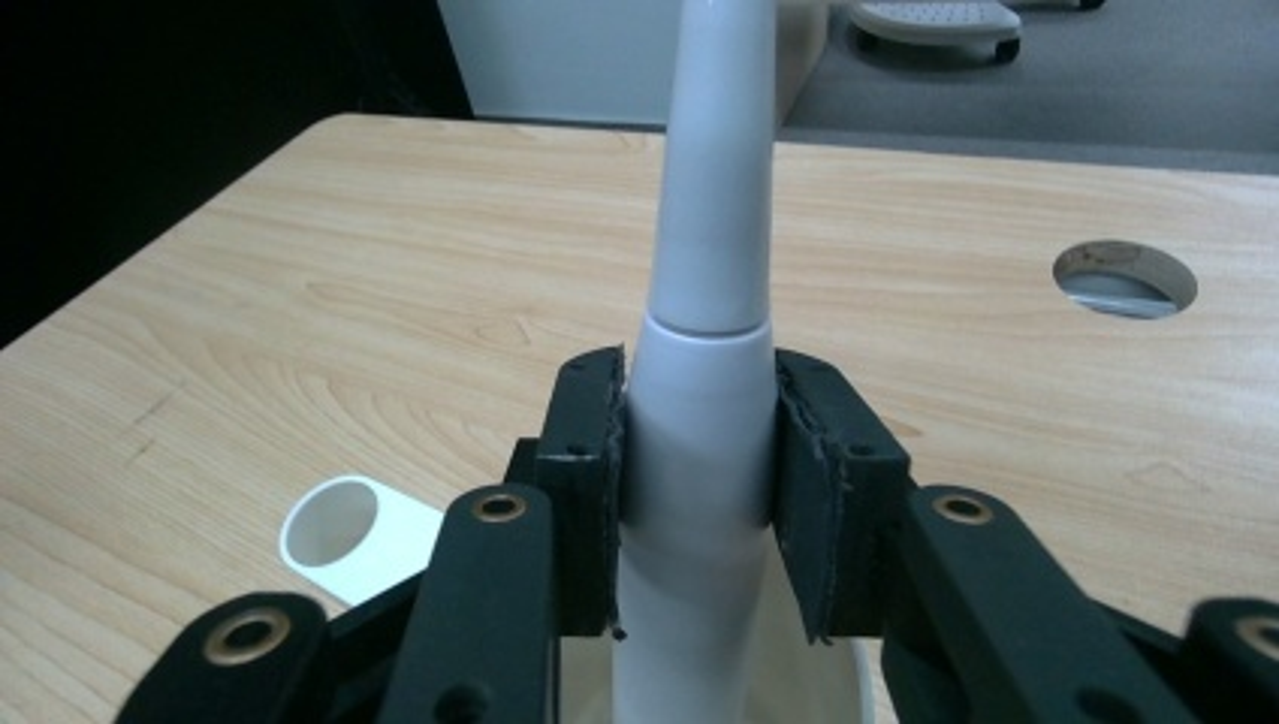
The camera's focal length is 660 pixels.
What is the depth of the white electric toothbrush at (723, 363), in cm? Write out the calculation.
True size ≈ 1.8 cm
Opposite edges: (636, 358), (774, 366)
Apparent size = sqrt((774 - 636)^2 + (366 - 358)^2) = 138 px
Depth = focal length * true size / apparent size = 660 * 1.8 / 138 = 8.6 cm
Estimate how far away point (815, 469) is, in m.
0.078
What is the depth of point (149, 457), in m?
0.298
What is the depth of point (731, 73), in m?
0.075
